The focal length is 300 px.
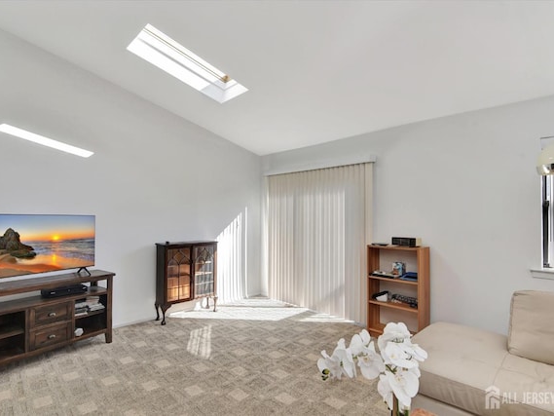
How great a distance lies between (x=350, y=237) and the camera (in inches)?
158

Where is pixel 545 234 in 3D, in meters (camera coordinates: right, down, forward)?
(2.38, 0.23, 2.64)

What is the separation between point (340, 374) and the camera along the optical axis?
1.10 meters

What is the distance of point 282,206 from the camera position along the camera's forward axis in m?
4.94

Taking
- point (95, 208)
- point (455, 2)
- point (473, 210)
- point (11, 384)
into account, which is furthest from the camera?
point (95, 208)

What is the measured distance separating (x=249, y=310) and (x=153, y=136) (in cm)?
282

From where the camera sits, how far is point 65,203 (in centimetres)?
332

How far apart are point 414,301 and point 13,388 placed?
12.3 ft

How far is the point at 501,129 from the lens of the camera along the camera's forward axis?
2826 mm

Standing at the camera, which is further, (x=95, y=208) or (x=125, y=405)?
(x=95, y=208)

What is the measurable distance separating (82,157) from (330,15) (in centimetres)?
306

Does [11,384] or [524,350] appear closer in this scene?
[524,350]

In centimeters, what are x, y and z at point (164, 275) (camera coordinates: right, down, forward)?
(-146, 87, 384)

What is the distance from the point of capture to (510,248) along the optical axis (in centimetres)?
278

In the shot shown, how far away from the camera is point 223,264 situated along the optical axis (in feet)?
15.7

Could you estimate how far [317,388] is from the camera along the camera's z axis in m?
2.41

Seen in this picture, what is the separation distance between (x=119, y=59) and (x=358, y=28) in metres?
2.48

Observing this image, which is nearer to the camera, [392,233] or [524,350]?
[524,350]

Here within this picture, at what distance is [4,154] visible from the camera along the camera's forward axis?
116 inches

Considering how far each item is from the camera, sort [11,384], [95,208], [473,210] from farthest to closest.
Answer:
[95,208] > [473,210] > [11,384]

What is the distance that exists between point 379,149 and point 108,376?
369 cm

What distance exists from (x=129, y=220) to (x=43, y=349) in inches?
62.1

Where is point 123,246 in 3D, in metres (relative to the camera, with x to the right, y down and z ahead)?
(-1.94, 0.49, 3.75)
